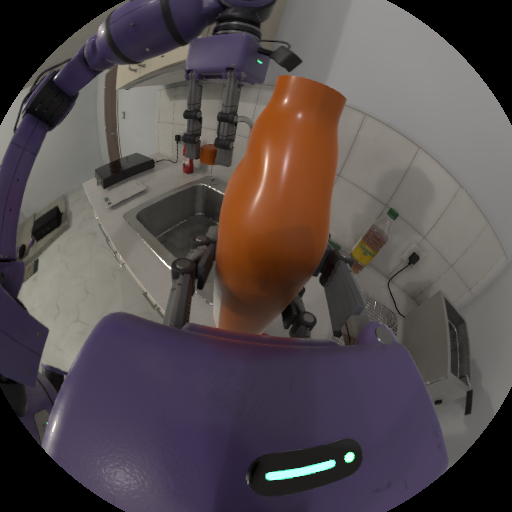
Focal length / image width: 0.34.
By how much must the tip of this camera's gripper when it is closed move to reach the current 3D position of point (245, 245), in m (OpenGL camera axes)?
(-0.003, 0.002, 0.078)

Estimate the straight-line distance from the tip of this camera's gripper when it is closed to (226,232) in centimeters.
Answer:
7.1

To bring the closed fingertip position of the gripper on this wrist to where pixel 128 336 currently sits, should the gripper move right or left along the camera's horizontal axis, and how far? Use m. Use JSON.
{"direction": "left", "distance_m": 0.022}

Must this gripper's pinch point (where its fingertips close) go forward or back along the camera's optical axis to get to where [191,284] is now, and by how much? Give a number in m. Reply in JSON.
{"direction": "back", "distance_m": 0.056}

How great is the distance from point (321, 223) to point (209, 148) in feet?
0.70

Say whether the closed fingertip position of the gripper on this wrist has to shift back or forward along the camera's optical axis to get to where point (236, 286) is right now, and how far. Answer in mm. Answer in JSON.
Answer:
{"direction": "back", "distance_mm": 59}

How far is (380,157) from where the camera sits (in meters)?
0.40

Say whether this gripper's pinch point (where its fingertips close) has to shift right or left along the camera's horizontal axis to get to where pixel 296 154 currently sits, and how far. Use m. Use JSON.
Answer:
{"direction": "right", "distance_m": 0.016}

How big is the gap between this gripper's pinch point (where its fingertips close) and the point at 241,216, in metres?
0.08

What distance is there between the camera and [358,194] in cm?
51.8

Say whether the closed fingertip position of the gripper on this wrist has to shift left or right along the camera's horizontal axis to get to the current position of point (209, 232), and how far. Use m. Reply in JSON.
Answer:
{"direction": "left", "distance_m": 0.037}

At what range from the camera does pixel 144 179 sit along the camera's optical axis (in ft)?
2.39

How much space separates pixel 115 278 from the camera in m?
1.23

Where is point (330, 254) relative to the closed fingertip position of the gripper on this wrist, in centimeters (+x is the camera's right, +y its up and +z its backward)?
(4.5, -0.1, 5.3)

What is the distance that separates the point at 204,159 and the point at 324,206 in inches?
8.43

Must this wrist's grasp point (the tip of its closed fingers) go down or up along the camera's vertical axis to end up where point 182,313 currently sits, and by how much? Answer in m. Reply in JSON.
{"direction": "down", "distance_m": 0.026}

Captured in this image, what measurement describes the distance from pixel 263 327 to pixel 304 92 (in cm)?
15.2

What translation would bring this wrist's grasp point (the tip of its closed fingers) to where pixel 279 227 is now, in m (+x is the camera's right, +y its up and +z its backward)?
(0.010, 0.009, 0.083)

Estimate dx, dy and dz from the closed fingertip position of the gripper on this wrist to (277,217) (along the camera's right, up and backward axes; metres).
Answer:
(0.009, 0.012, 0.084)

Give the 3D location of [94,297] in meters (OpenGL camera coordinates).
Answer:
(-1.453, -0.373, -1.045)
